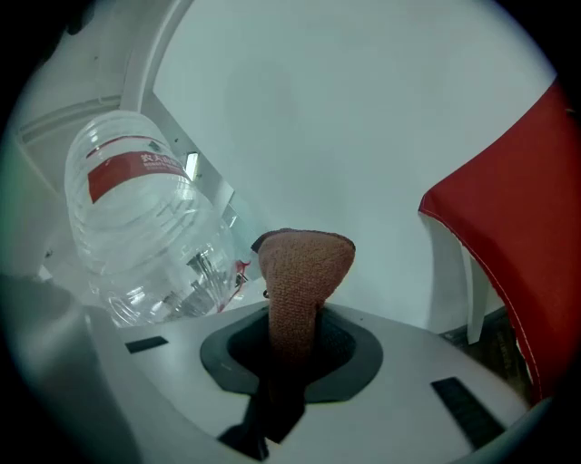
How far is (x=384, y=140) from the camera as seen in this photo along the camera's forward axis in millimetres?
212

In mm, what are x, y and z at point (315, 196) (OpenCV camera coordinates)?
(61, -98, 347)

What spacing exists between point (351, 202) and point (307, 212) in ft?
0.412

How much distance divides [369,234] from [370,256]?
2.91 inches

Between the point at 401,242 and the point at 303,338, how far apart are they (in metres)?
0.348

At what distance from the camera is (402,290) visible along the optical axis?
346 mm

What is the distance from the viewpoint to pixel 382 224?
29.5 centimetres

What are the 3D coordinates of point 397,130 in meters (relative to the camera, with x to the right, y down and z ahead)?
(0.206, -0.202, 0.190)

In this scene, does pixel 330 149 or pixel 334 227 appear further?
pixel 334 227

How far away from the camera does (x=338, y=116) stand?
22.9 cm

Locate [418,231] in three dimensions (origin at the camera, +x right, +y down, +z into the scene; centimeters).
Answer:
(29.9, -0.5, 25.4)

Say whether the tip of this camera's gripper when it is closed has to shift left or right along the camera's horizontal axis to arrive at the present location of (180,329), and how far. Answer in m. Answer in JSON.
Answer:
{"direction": "left", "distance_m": 0.049}

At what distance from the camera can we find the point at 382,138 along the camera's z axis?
0.211m

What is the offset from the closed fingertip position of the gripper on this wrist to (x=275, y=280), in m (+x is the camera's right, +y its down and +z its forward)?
(-0.003, -0.025, -0.028)

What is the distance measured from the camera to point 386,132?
203mm

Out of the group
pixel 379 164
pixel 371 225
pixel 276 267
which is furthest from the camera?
pixel 371 225

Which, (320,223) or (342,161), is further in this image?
(320,223)

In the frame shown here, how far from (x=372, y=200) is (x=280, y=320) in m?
0.313

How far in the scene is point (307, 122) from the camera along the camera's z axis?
26.3 cm

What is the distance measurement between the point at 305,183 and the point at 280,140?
0.134 m

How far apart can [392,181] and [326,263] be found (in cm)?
28.4

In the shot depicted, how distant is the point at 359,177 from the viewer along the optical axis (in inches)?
10.76

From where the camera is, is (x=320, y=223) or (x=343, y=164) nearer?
(x=343, y=164)

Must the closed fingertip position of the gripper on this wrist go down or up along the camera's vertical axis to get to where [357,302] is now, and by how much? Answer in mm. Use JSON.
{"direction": "down", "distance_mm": 214}

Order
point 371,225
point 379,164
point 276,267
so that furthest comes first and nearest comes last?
point 371,225 → point 379,164 → point 276,267

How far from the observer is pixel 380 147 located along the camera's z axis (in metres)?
0.222

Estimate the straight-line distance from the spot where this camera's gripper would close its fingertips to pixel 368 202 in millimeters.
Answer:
289
